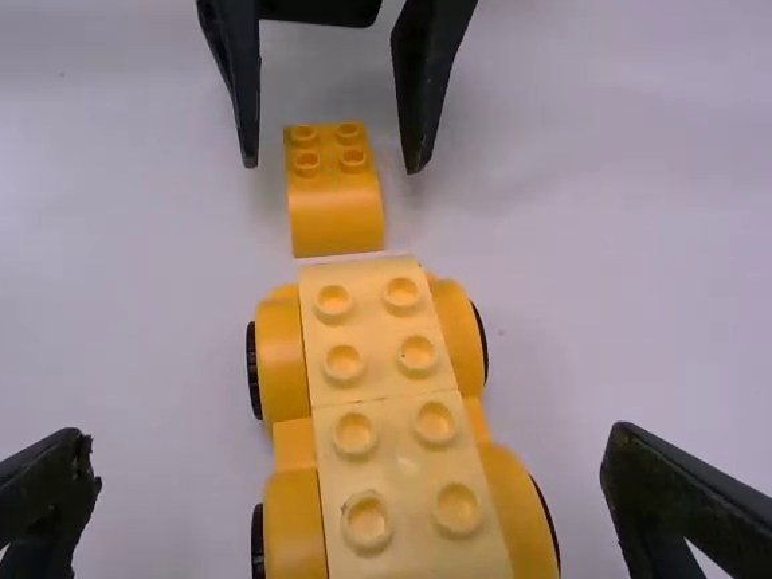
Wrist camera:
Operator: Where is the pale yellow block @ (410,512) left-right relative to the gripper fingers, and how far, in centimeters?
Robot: right: 1.1 cm
